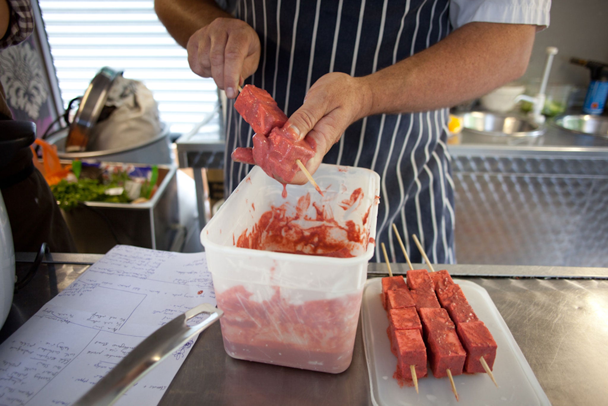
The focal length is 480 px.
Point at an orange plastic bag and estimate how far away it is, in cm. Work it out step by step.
Position in the image: (50, 163)
Edges: (36, 138), (59, 180)
Apparent size = sqrt((59 - 36)^2 + (180 - 138)^2) = 48 px
Real size ≈ 12.5 cm
Depth = focal length * real size / apparent size = 480 * 12.5 / 48 = 125.0 cm
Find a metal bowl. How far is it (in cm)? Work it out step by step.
Position in the image: (500, 124)
Edges: (462, 120), (544, 130)
Apparent size = sqrt((544 - 462)^2 + (130 - 120)^2) = 83 px
Real size ≈ 28.4 cm
Depth = focal length * real size / apparent size = 480 * 28.4 / 83 = 164.2 cm
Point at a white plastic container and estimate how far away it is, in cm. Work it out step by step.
Position in the image: (286, 281)
Edges: (272, 363), (323, 164)
Apparent size = sqrt((323 - 272)^2 + (363 - 164)^2) = 205 px
Real size ≈ 22.3 cm
Depth = focal length * real size / apparent size = 480 * 22.3 / 205 = 52.2 cm
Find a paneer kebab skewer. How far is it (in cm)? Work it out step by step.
Position in the image: (433, 335)
Edges: (394, 225), (457, 399)
Apparent size = sqrt((457 - 394)^2 + (399 - 225)^2) = 185 px
Real size ≈ 20.5 cm
Depth = focal length * real size / apparent size = 480 * 20.5 / 185 = 53.2 cm
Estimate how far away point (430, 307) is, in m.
0.570
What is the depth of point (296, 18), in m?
0.771
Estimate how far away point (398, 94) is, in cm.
69.7
